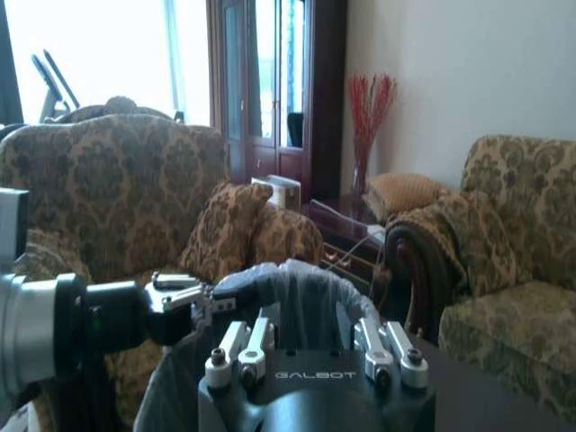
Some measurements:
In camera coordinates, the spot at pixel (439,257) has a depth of 4.2 ft.
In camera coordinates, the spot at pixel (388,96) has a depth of 7.4 ft.
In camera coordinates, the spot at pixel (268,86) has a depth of 9.3 ft.
